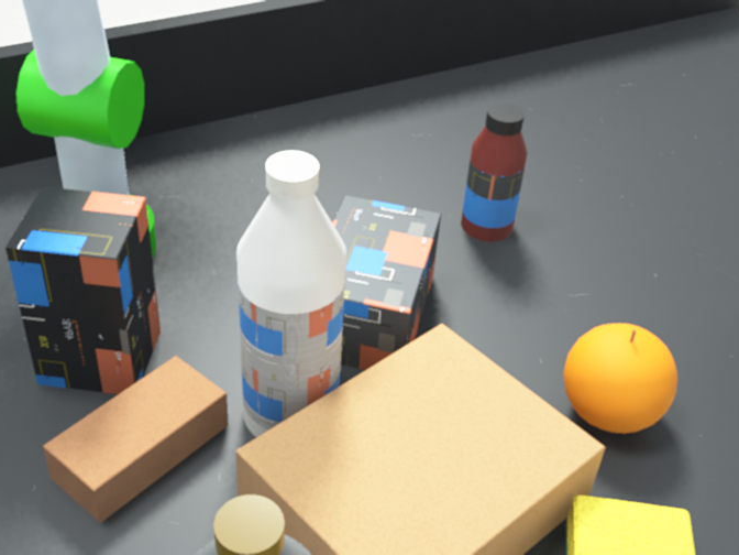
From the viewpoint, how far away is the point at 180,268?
31.84 inches

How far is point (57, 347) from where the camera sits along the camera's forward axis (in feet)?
2.219

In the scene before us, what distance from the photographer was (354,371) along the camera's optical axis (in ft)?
2.402

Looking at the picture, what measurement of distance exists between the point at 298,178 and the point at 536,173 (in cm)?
43.5

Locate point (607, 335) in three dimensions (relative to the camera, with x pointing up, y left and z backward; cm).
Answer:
(-3.9, -16.2, -67.7)

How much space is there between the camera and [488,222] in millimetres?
845

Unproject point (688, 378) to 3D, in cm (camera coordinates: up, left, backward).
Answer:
(-7.5, -23.9, -74.6)

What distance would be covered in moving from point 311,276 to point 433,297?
23.4cm

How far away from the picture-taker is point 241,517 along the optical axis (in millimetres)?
429

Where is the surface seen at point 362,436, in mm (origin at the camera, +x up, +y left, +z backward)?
(-98, 4, -615)

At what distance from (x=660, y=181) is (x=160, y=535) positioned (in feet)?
1.894

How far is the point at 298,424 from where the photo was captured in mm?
620

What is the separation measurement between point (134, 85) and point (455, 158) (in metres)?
0.342

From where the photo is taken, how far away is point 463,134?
98.4 cm

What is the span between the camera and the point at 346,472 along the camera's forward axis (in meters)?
0.593

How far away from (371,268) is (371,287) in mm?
22

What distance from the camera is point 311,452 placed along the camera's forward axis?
1.981 feet

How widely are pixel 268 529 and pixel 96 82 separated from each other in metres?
0.389
